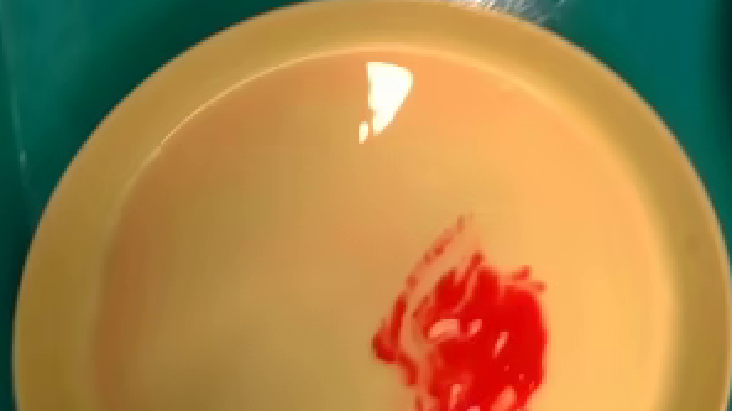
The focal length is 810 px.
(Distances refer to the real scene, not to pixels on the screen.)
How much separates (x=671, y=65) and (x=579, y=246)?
0.06 metres

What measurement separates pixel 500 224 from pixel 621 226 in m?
0.03

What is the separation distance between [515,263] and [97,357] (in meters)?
0.12

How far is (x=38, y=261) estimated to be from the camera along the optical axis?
0.655ft

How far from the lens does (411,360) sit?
0.742 ft

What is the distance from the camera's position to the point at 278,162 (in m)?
0.21

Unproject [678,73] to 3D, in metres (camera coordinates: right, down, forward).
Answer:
(0.089, -0.037, 0.223)

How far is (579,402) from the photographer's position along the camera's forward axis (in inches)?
9.03

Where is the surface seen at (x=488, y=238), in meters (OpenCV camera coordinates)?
(0.034, 0.009, 0.221)

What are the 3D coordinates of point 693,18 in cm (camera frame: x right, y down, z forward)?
(9.2, -5.2, 22.1)

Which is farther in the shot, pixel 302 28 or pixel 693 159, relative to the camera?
pixel 693 159

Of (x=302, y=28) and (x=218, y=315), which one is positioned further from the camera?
(x=218, y=315)

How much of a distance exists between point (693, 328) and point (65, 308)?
169 millimetres

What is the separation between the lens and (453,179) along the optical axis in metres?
0.22

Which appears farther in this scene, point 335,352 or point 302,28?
point 335,352

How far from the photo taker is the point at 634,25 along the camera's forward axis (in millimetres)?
220

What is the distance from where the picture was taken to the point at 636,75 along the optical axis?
0.22 metres

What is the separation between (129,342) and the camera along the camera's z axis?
220 mm

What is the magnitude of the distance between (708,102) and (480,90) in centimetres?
6.8

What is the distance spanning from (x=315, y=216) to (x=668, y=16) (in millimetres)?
113

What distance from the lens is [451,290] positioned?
223 millimetres
